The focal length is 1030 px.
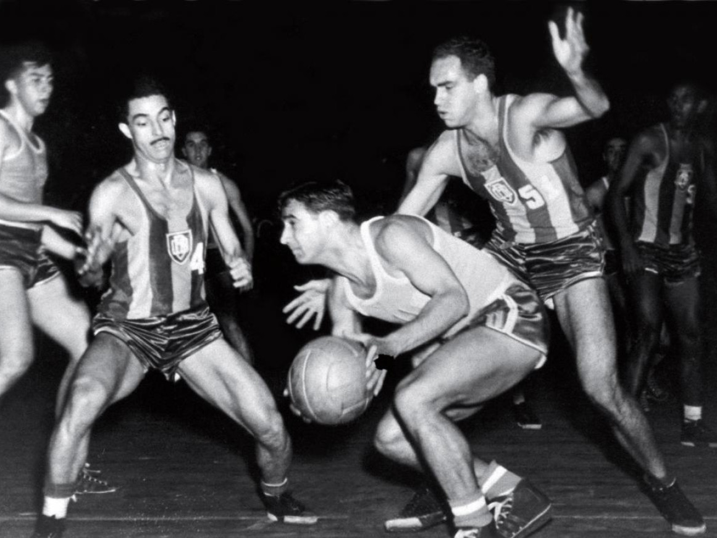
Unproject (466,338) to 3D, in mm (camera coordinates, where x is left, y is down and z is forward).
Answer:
(-455, 294, 4322)

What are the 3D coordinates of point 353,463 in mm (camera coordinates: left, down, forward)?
(29, 1147, 6051)

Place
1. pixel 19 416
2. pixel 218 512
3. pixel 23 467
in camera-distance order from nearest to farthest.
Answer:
pixel 218 512 → pixel 23 467 → pixel 19 416

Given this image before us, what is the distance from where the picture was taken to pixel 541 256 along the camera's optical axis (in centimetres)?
482

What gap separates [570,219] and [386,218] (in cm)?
103

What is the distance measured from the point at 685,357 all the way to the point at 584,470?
124cm

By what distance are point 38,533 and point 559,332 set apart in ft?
26.8

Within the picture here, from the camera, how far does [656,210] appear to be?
673 centimetres

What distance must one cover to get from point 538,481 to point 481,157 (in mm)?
1817

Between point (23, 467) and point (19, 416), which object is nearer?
point (23, 467)

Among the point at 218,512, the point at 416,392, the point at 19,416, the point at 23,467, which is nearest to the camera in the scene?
the point at 416,392

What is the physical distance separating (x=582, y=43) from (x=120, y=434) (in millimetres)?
4453

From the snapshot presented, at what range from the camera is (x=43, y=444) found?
6810 millimetres

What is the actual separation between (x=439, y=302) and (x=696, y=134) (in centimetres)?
331

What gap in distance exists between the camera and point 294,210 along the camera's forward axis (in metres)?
4.20

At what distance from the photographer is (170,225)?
4.66 m

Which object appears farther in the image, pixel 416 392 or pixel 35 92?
pixel 35 92

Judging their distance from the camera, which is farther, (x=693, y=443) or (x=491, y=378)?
(x=693, y=443)

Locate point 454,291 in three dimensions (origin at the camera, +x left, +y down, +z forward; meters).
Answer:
(-0.38, 0.09, 4.04)

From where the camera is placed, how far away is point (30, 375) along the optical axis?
10528 millimetres

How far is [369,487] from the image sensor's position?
5422mm

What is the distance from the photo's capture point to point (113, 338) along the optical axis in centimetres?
448

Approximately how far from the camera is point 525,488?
4409 mm
